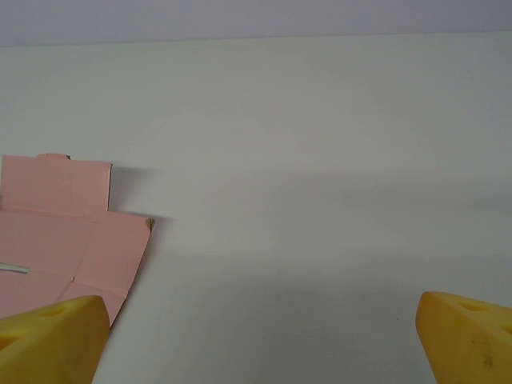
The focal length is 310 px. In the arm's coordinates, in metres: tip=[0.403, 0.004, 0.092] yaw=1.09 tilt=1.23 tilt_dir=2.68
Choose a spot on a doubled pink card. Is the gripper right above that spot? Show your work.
Doubled pink card: pixel (77, 248)
Where the gripper would land: (270, 378)
Gap right in the picture: about -0.126 m
Gap up in the picture: about 0.077 m
Picture right, in the arm's axes = (cos(yaw), sin(yaw)) = (cos(1.09), sin(1.09)) = (0.462, 0.887)
Picture up, in the arm's axes = (-sin(yaw), cos(yaw)) = (-0.887, 0.462)
Move = gap right * picture right + gap up * picture up = -0.126 * (0.462, 0.887) + 0.077 * (-0.887, 0.462) = (-0.127, -0.076) m
Target = tip + move = (0.403, 0.004) + (-0.127, -0.076) = (0.276, -0.072) m
Distance to move = sqrt((-0.127)^2 + (-0.076)^2) = 0.148 m
Lined up (within 0.02 m)? 0.148 >= 0.02, so no
